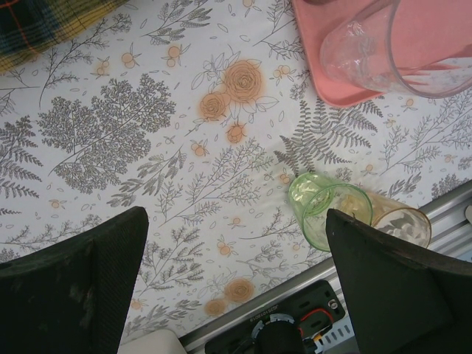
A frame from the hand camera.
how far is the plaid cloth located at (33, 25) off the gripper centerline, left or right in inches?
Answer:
left by 7.1 in
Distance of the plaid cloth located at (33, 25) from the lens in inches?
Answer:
10.0 in
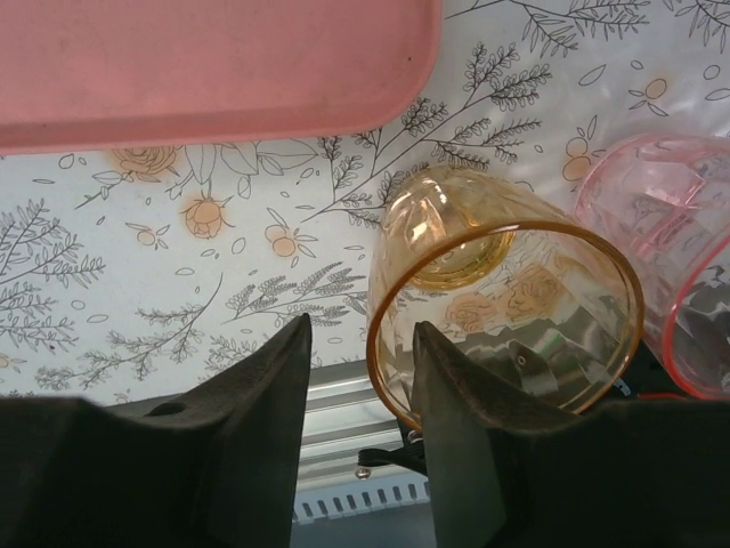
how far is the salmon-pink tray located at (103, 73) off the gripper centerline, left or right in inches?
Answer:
left by 3.9 in
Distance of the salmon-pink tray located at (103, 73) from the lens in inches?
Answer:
6.7 in
